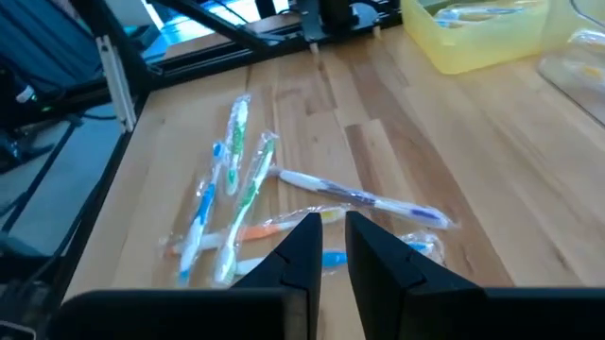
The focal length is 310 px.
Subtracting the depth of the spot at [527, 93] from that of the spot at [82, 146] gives 169.5 cm.
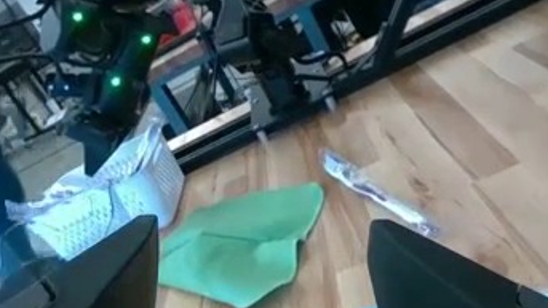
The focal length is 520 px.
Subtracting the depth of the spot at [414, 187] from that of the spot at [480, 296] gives -41.7 cm.
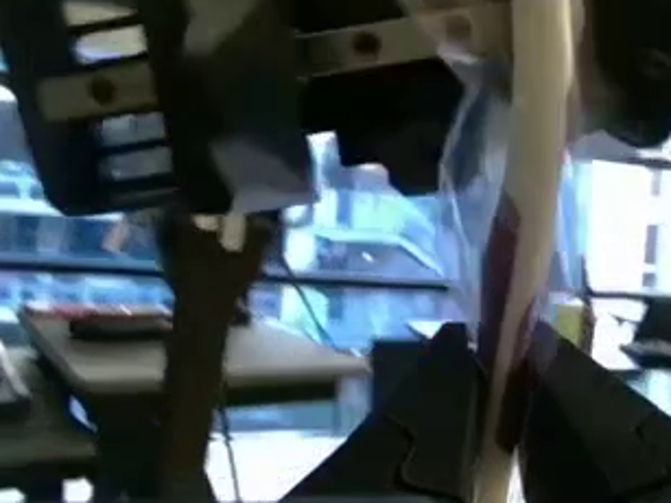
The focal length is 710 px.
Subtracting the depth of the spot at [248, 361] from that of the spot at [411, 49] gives -102.5 cm.
